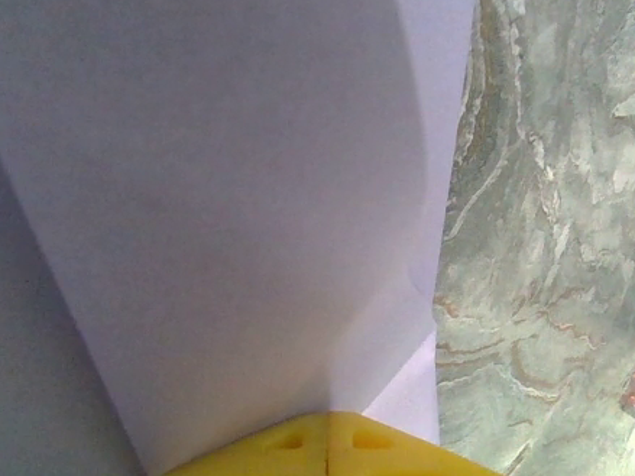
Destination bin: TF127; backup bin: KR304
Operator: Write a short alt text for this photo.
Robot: A creased, pale lilac sheet lies in front of a yellow gripper, with a grey-green veined surface at the right.
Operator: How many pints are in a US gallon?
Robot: Eight pints
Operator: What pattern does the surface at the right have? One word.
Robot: Marbled
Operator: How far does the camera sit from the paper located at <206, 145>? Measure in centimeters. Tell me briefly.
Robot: 6.1 cm.
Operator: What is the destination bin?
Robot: The destination bin is TF127.
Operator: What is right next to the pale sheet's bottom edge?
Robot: The yellow gripper
